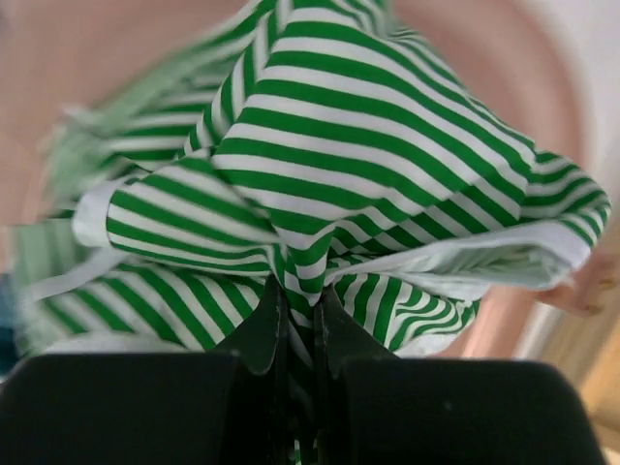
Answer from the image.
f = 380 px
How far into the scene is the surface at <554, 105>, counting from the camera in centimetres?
28.1cm

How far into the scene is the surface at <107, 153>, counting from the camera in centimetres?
14.4cm

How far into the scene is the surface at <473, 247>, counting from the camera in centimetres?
14.8cm

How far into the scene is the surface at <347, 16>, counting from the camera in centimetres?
14.0cm

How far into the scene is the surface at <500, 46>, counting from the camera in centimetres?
22.0cm

